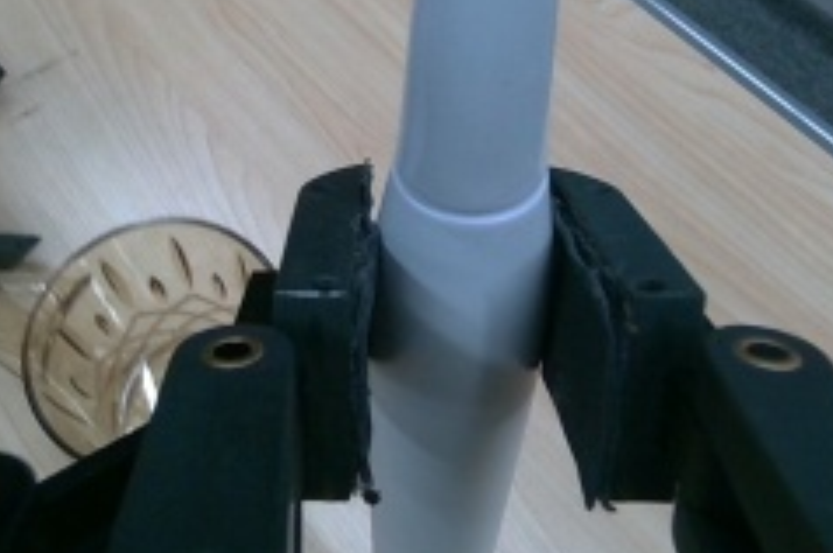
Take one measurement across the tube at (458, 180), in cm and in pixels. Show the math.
Physical size ≈ 1.8 cm
Edges: (388, 177), (548, 185)
Size in pixels = √((548 - 388)² + (185 - 177)²) = 160 px
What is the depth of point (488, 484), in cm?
11.3
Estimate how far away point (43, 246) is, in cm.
33.8
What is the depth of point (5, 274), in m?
0.327
